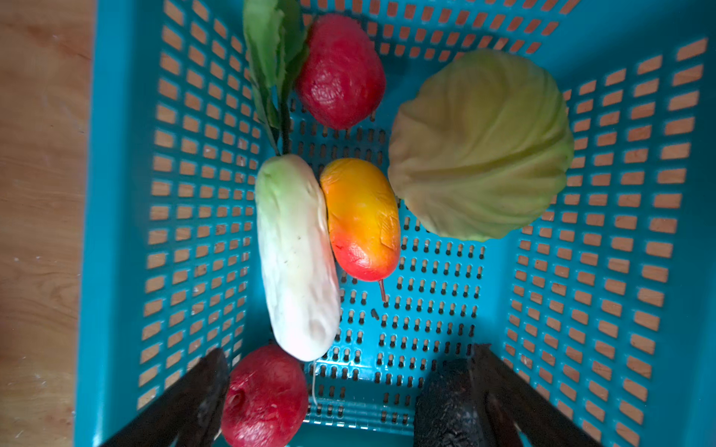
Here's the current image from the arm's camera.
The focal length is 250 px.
Please compute the straight-line distance between the red fruit at pixel (341, 78) and the teal perforated basket at pixel (587, 297). Answer in inches. No need to be exact. Return JSON.
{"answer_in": 7}
Tell me the width of the red fruit at pixel (341, 78) in the real world. Answer in inches. No need to be exact. Return JSON.
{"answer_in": 2}
Quick one: depth of the red fruit at pixel (341, 78) in inches? No need to be exact. Return JSON.
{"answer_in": 6}
